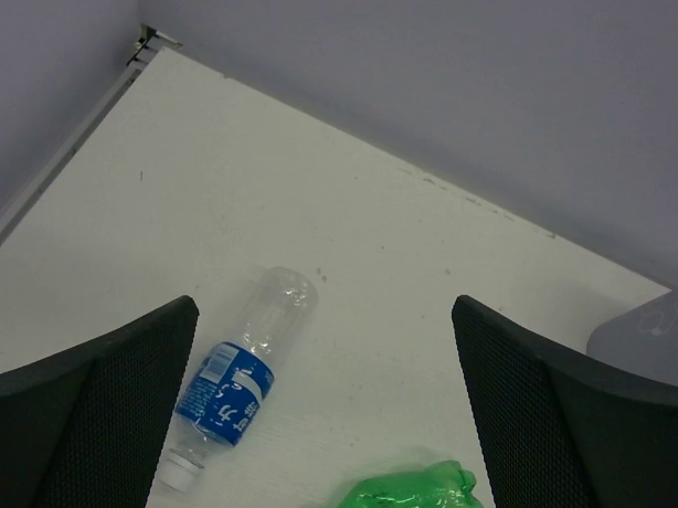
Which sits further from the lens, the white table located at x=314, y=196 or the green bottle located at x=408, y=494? the white table
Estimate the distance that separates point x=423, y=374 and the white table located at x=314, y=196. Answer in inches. approx. 10.2 inches
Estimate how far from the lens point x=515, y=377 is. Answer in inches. approx. 3.8 inches
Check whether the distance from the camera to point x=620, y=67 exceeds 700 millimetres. no
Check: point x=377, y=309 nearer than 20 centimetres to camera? no
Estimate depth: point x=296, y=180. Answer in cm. approx. 56.0 centimetres
